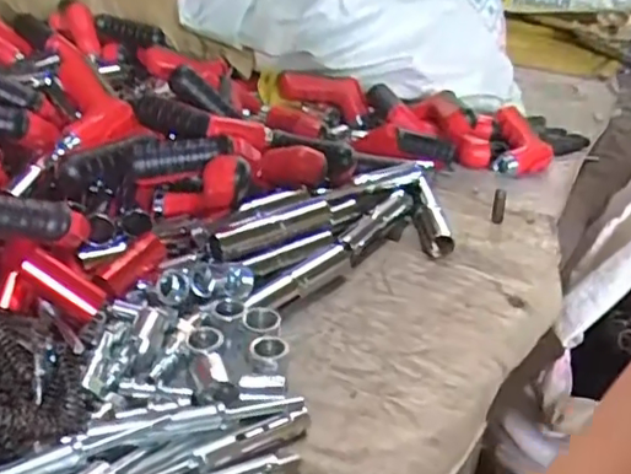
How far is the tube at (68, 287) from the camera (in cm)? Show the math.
Endpoints: (23, 258), (100, 309)
Physical size ≈ 6.8 cm
Apparent size = √((100 - 23)² + (309 - 258)²) = 92 px
Focal length ≈ 700 px
Distance = focal length · physical size / apparent size = 700 · 6.8 / 92 = 51.7 cm
